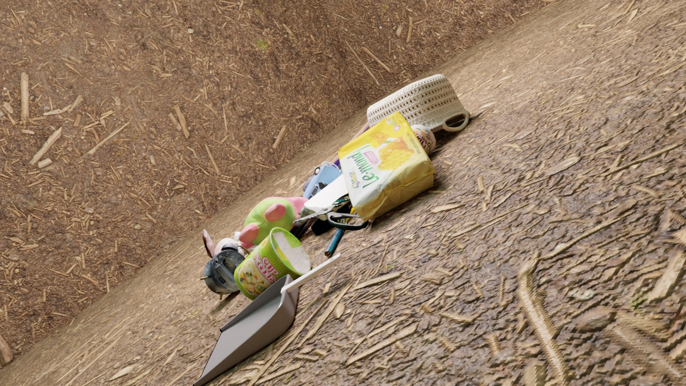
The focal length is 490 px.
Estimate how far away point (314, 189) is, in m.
1.169
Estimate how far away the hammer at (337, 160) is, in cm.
137.0
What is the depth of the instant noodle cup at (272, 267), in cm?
85.2
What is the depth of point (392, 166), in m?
0.909
